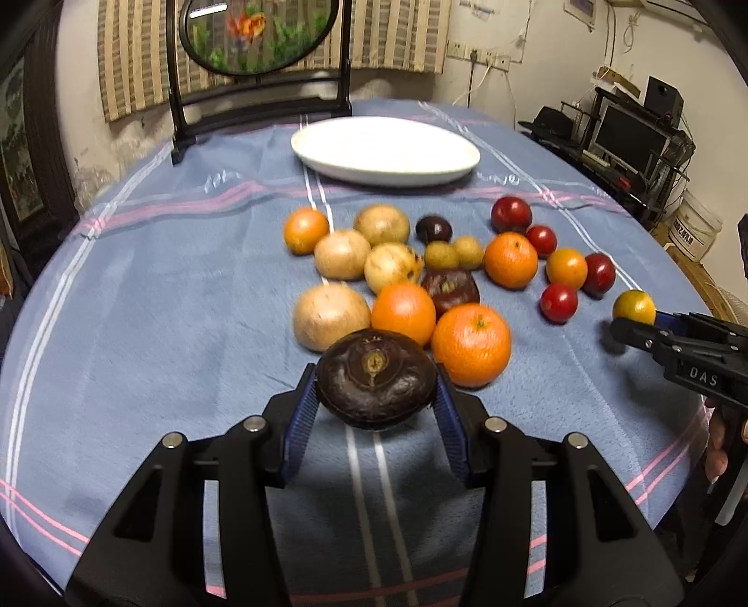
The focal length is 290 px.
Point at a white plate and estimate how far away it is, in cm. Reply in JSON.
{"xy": [370, 150], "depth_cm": 38.2}
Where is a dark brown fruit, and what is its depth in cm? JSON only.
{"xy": [375, 378], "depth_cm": 10.3}
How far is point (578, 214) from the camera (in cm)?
30.9
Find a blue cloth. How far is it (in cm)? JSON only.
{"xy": [154, 325], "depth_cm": 16.6}
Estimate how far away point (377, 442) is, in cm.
13.0
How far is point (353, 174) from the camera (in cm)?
27.8
